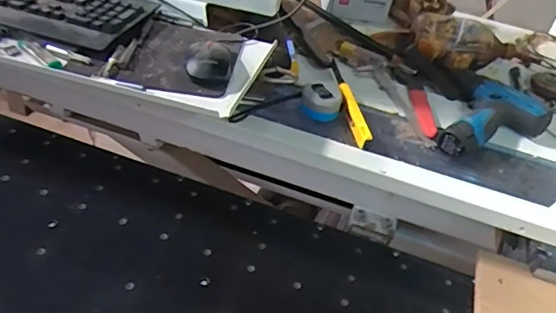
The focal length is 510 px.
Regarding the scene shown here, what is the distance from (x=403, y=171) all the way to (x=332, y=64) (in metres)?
0.258

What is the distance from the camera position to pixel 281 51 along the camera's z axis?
0.810m

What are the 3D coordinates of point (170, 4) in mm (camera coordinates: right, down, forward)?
(-162, -230, 773)

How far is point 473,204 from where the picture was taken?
2.358 ft

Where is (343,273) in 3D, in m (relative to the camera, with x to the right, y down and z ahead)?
(0.098, 0.175, 0.762)

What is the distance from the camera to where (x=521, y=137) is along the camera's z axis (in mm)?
825

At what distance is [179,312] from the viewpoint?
2.257 feet

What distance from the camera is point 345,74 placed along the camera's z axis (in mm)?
891

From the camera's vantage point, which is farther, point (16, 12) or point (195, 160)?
point (195, 160)

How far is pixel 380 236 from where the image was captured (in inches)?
43.93

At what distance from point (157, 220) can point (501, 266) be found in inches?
21.01

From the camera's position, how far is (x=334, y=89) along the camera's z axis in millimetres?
810

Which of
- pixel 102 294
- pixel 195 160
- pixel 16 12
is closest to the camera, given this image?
pixel 102 294

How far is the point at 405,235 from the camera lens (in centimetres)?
116.9

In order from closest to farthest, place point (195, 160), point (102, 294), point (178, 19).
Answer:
point (102, 294) → point (178, 19) → point (195, 160)

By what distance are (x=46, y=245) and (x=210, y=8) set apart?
1.500 ft

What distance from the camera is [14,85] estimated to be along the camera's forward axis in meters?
1.451

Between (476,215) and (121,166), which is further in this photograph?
(121,166)

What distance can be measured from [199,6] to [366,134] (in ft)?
1.039

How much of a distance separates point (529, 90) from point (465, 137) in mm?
300

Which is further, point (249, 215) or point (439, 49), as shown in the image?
point (439, 49)

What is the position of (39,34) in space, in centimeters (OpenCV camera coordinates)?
(-41.1, -21.1, 87.7)

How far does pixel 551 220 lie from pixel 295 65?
0.450 metres
